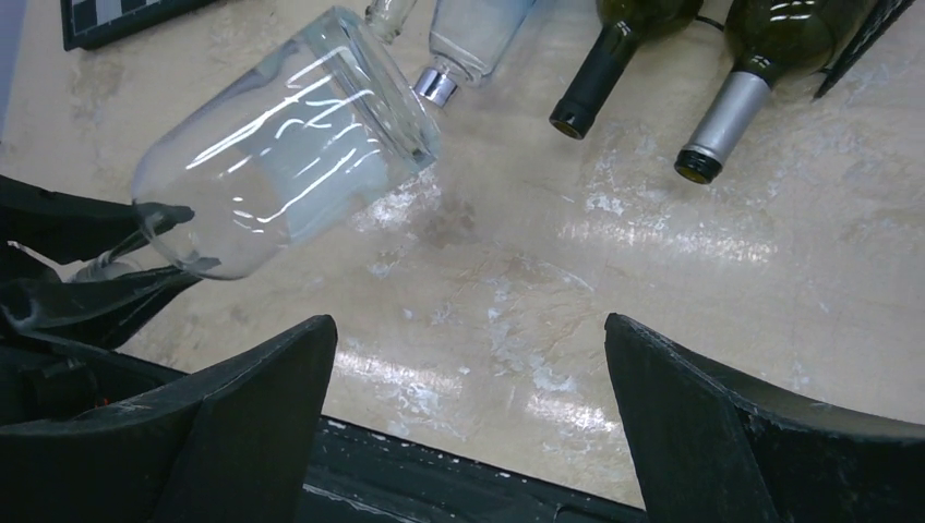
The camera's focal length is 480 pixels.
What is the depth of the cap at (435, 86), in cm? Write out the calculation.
True size ≈ 2.6 cm
Edges: (419, 77), (450, 95)
Size in pixels = √((450 - 419)² + (95 - 77)²) = 36 px
Distance from the camera = focal length × true size / size in pixels = 480 × 2.6 / 36 = 34.7 cm
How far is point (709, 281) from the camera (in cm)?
35.2
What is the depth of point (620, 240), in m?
0.372
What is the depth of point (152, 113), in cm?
51.9
